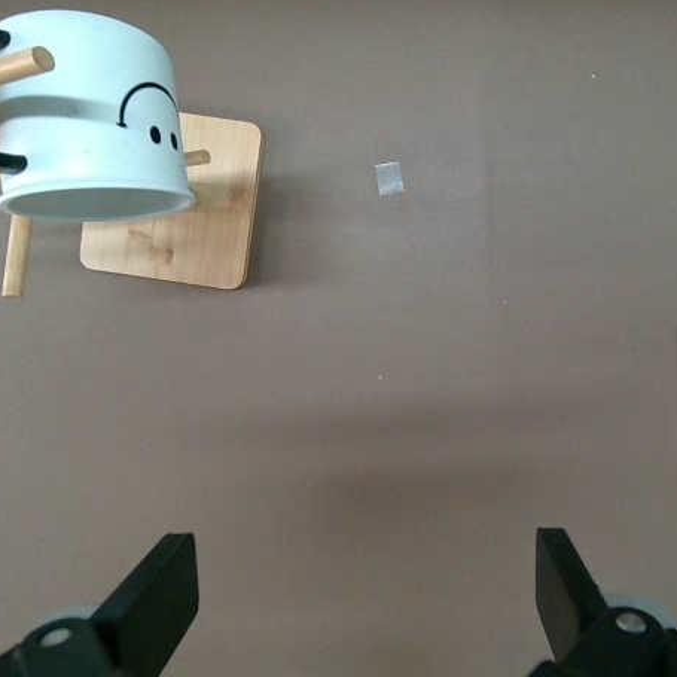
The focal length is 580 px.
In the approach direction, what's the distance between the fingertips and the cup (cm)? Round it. 12 cm
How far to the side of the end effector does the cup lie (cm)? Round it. left 14 cm
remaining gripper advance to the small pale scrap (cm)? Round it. 41 cm
